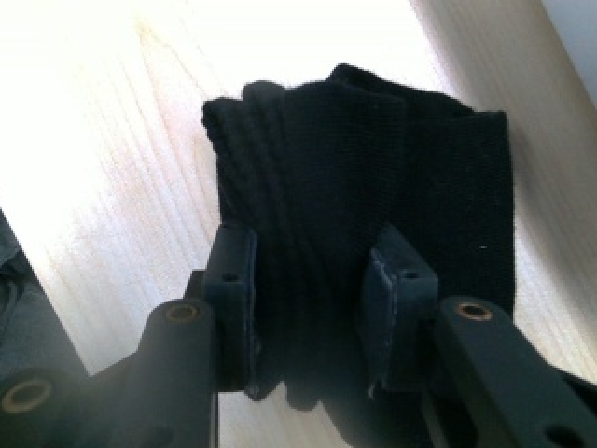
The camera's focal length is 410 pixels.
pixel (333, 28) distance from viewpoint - 12.8 cm.
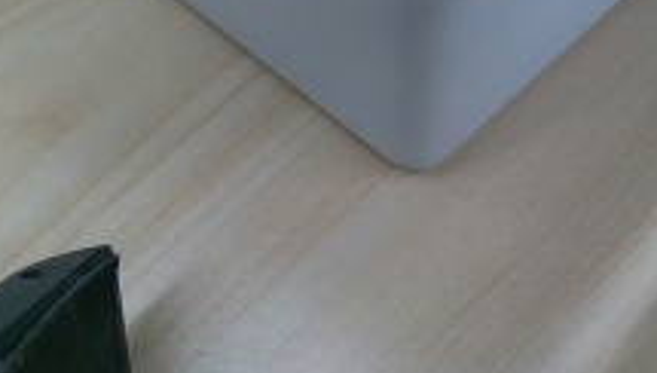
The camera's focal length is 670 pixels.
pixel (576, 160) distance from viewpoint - 11.2 cm.
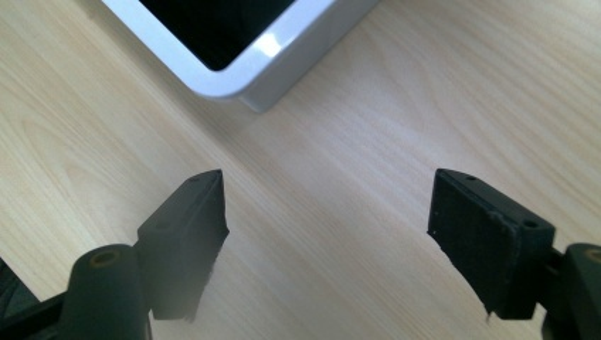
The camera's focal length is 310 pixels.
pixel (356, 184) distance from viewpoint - 18.4 cm.
